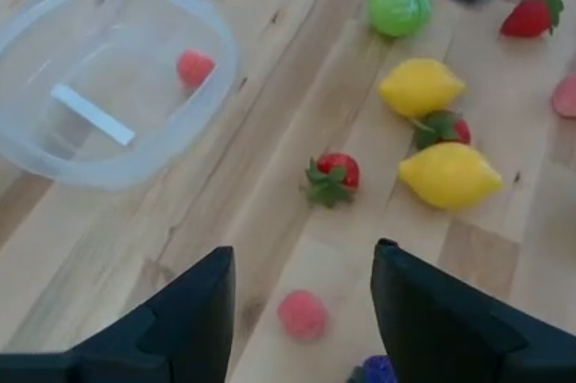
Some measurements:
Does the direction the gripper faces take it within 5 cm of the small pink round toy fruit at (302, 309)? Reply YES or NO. NO.
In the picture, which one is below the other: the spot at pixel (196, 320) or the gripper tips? The spot at pixel (196, 320).
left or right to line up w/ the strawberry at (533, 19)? Right.
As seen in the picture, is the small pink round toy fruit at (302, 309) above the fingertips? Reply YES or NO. NO.
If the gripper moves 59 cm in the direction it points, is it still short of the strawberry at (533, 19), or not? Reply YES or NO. NO.
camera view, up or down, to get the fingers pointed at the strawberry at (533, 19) Up.
